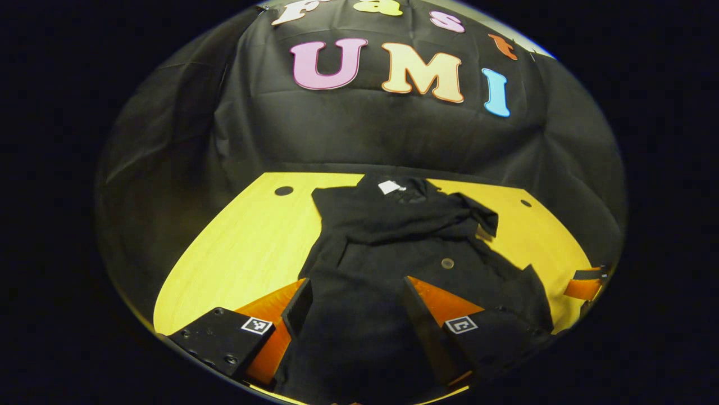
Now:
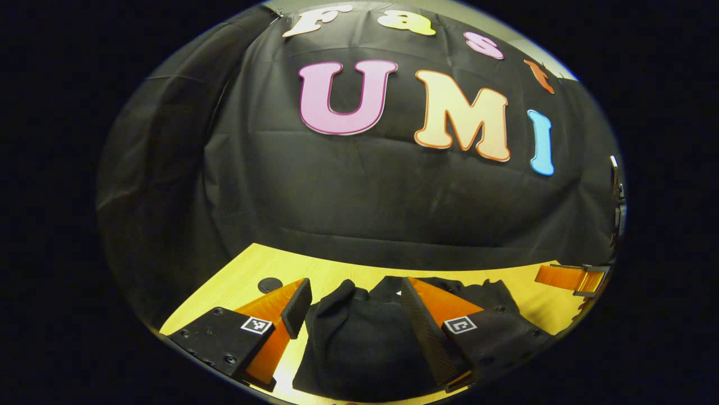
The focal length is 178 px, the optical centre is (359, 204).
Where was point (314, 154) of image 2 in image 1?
[308, 104]
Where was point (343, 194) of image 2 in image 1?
[332, 130]
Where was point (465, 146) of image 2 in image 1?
[422, 91]
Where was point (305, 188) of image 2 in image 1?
[302, 129]
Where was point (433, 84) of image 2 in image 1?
[396, 51]
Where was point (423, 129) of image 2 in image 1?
[388, 81]
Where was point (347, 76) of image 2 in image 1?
[330, 50]
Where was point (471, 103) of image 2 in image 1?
[426, 63]
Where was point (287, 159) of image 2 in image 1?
[287, 110]
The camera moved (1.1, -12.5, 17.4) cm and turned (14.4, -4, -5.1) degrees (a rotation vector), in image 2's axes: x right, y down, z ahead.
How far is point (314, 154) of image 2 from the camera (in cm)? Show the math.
Match in image 1: (308, 104)
Lens distortion: too large to triangulate
Estimated depth ≈ 47.2 cm
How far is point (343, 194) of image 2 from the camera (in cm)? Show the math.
Match in image 1: (332, 130)
Lens distortion: too large to triangulate
Estimated depth ≈ 49.6 cm
